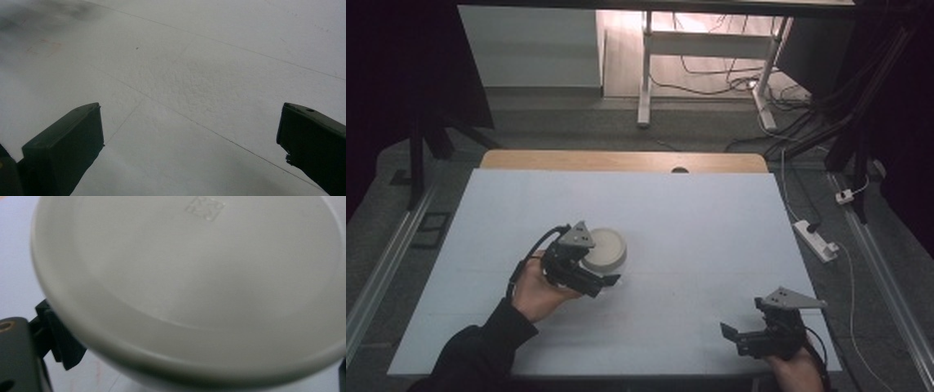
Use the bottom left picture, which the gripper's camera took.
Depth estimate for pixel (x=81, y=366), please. 16.3 cm.
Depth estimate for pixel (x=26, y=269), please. 20.7 cm.
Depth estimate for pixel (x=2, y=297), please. 18.8 cm.
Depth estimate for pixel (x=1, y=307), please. 18.3 cm.
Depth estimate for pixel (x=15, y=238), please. 22.7 cm.
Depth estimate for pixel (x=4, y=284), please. 19.6 cm.
